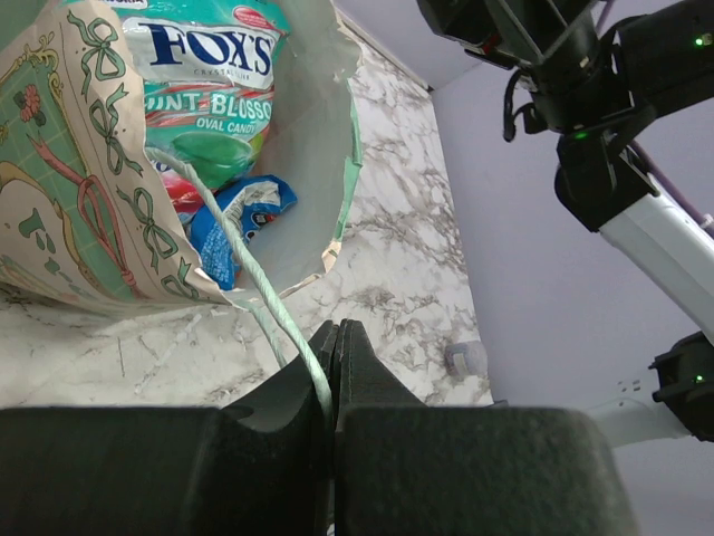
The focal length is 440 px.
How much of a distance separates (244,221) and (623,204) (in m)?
0.294

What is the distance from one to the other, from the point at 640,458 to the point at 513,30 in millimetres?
783

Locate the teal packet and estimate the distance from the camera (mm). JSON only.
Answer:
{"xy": [205, 78], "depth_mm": 210}

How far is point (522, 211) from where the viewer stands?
90.5 cm

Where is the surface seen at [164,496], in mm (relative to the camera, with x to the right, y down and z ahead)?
(-13, 15, 29)

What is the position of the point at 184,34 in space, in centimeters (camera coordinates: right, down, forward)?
(-8.2, -11.1, 20.1)

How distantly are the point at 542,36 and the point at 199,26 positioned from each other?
188mm

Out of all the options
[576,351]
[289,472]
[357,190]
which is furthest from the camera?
[576,351]

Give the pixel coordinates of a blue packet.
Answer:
(240,219)

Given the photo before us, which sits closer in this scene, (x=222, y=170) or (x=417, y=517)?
(x=417, y=517)

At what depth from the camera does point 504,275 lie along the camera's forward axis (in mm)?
914

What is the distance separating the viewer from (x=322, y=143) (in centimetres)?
25.9

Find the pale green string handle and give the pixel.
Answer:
(258, 279)

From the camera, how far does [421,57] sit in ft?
3.131

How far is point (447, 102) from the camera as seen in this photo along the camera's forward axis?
1.045 meters

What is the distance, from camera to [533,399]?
861 mm

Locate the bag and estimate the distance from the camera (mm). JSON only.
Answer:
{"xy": [300, 168], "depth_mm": 269}

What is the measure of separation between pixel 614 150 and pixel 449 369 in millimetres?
505

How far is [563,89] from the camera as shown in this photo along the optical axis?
1.062 feet

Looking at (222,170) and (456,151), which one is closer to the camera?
(222,170)

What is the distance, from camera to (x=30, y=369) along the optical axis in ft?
0.982
